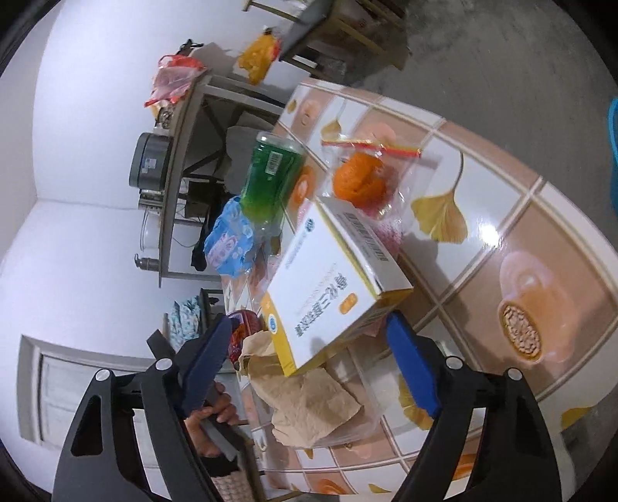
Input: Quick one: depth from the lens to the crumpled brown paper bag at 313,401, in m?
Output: From the viewpoint of this photo, the crumpled brown paper bag at 313,401 is 0.188 m away.
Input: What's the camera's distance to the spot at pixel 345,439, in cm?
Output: The spot at pixel 345,439 has a depth from the camera of 17.7 cm.
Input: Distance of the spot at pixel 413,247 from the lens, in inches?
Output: Seen from the camera, the spot at pixel 413,247 lies at a depth of 6.1 in.
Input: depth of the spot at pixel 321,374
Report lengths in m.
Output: Measured from the camera, the spot at pixel 321,374 is 0.219 m away.
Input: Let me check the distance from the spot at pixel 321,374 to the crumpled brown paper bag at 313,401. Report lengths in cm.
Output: The Euclidean distance from the spot at pixel 321,374 to the crumpled brown paper bag at 313,401 measures 3.5 cm.
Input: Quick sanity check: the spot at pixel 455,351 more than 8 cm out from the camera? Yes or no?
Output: Yes
